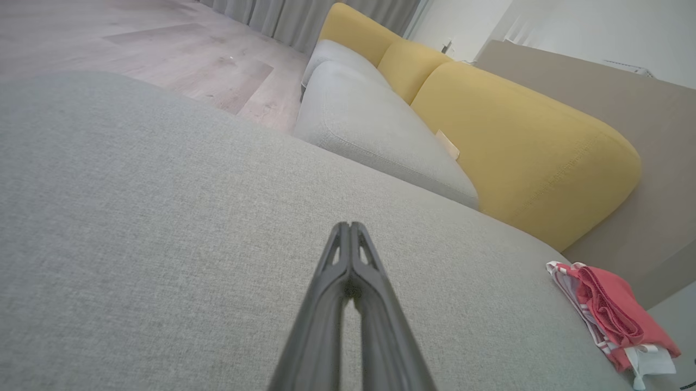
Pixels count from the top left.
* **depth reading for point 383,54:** 2.600 m
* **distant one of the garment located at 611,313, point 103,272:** The garment located at 611,313
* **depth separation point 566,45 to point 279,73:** 0.671 m
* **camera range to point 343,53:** 2.022 m
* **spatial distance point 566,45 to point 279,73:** 1.915 m
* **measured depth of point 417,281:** 0.276 m
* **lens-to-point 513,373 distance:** 0.247 m
